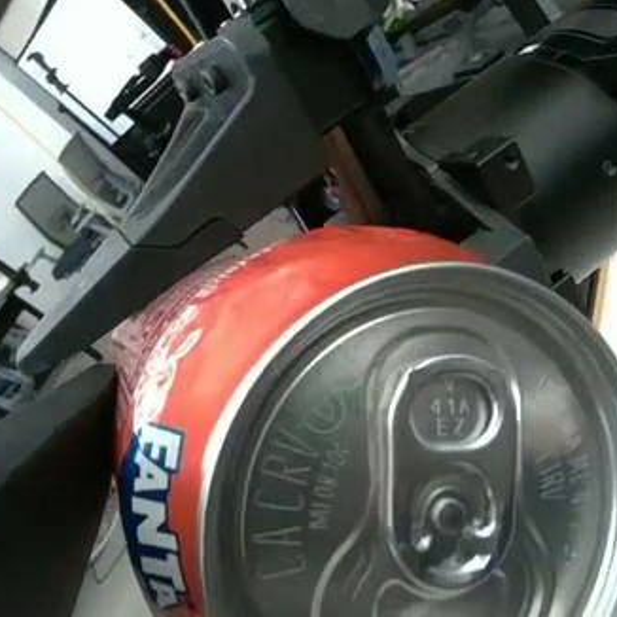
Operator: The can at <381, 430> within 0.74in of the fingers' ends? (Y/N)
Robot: N
